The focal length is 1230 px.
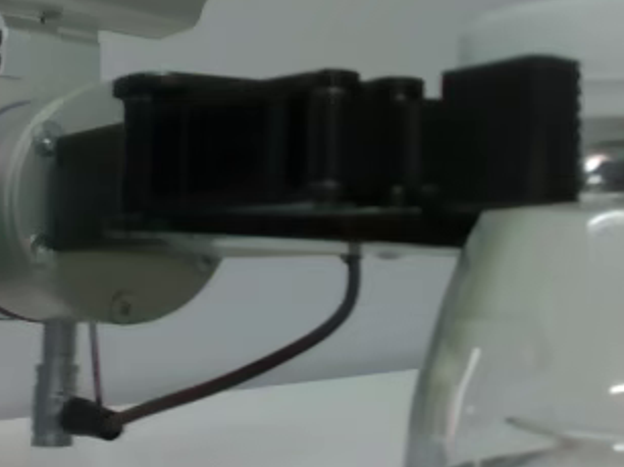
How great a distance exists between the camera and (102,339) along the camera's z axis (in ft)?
2.435

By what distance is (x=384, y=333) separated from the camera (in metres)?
0.777

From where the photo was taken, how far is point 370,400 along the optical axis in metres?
0.734

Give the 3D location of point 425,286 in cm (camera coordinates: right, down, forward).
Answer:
(7.1, 3.3, 77.4)

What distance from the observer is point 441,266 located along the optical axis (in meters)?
0.774

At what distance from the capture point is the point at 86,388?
0.749 m

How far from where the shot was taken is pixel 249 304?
2.476 feet

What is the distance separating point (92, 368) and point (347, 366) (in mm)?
156

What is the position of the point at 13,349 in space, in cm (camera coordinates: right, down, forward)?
(-17.4, 6.7, 72.9)

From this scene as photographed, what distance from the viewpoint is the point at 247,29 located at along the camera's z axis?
705 millimetres

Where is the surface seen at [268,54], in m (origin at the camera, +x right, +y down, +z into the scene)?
(-0.026, -0.104, 0.712)

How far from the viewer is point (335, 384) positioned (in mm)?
760

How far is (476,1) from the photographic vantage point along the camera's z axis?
0.728 metres
